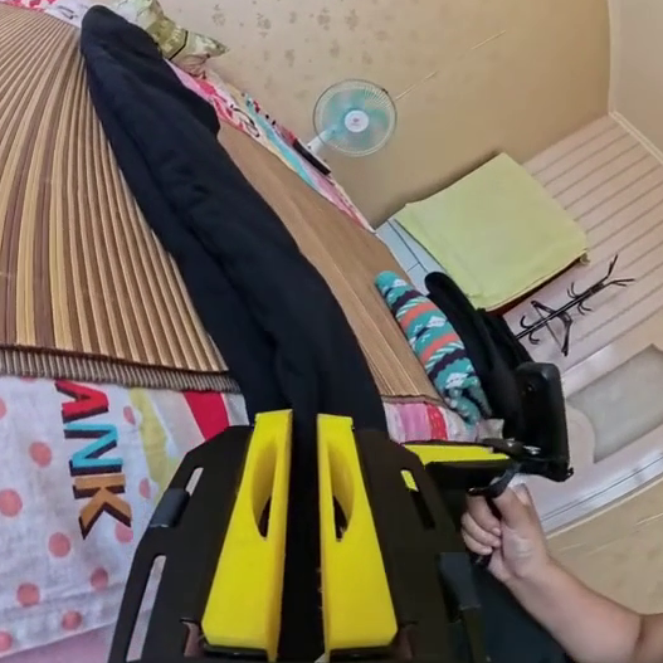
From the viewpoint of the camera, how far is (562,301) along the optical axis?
7.674ft

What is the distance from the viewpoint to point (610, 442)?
6.672 feet

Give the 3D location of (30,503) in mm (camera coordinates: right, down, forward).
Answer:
(-113, 57, 91)

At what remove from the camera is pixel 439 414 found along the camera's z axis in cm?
65.6

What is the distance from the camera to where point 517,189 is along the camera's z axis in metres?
2.426

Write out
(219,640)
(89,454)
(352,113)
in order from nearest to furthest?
1. (219,640)
2. (89,454)
3. (352,113)

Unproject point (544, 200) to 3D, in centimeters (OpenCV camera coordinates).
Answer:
(153.0, -102.9, 232.7)

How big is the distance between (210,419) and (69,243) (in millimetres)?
144

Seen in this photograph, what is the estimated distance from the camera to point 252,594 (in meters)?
0.056

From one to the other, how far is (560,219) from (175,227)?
9.025 feet

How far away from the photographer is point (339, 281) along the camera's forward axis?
65.7 cm

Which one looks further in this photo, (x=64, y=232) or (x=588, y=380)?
(x=588, y=380)

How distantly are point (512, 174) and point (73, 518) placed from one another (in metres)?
3.083

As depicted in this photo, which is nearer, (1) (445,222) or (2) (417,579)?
(2) (417,579)

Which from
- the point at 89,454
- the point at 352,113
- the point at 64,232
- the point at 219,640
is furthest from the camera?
the point at 352,113

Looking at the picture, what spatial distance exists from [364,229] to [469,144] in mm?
1640

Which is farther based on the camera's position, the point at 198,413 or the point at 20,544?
the point at 198,413

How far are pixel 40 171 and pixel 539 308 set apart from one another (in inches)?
109.81

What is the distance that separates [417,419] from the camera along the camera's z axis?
1.754 ft

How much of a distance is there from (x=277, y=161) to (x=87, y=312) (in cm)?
102.5

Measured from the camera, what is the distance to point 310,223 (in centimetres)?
80.5

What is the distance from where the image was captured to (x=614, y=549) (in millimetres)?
939

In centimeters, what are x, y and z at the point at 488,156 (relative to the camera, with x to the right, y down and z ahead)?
(123.4, -144.4, 259.5)
